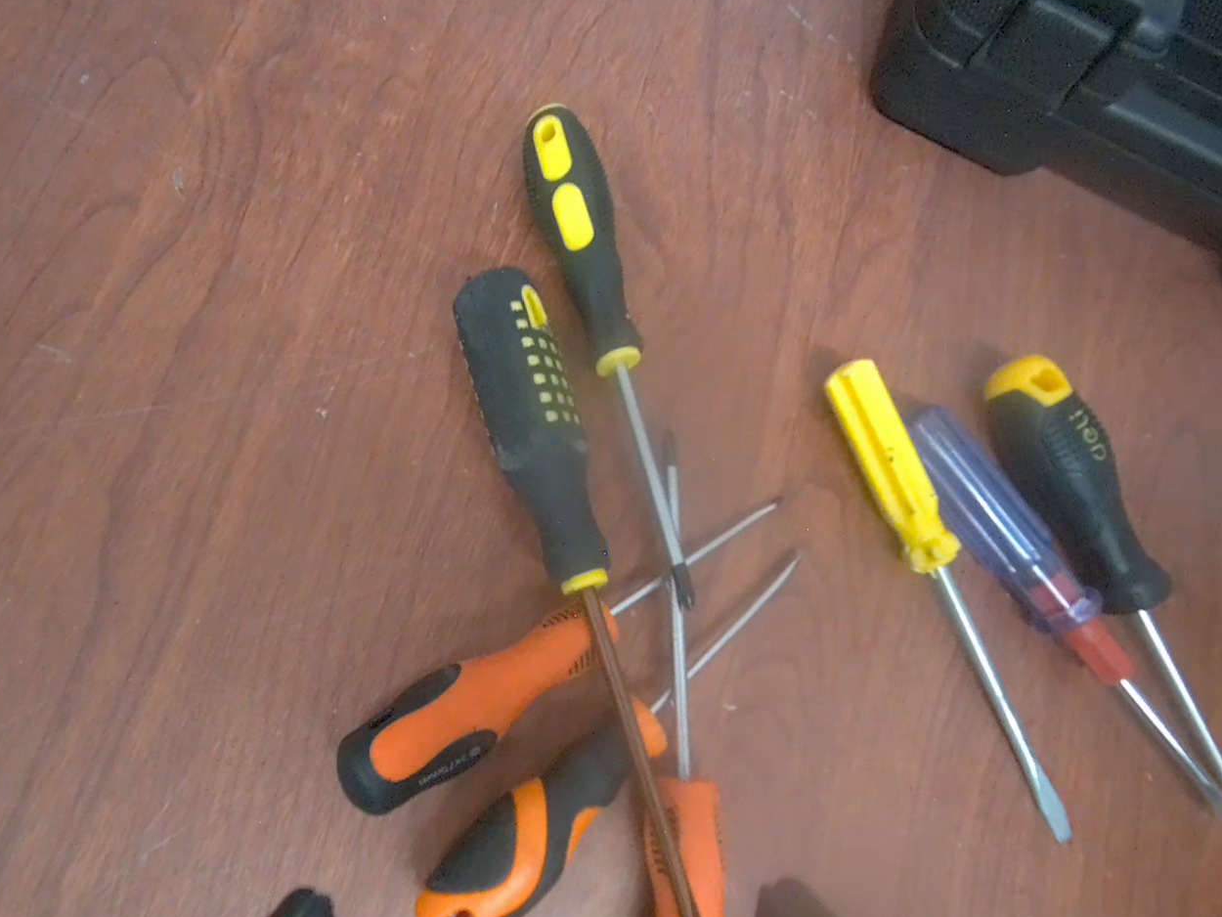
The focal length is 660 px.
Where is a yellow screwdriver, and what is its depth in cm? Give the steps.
Location: (855, 386)
Edge pixels: (843, 365), (1067, 840)
Size in the image = sqrt((1067 - 843)^2 + (840 - 365)^2) = 525 px
Real size: about 16.2 cm
Distance from the camera = focal length * real size / size in the image = 660 * 16.2 / 525 = 20.4 cm
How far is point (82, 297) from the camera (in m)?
0.199
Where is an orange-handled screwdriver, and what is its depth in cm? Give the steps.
Location: (458, 708)
Edge pixels: (339, 780), (593, 645)
Size in the image = sqrt((593 - 339)^2 + (780 - 645)^2) = 288 px
Real size: about 7.4 cm
Distance from the camera = focal length * real size / size in the image = 660 * 7.4 / 288 = 17.0 cm
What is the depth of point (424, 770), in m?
0.168
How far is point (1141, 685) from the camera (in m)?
0.228
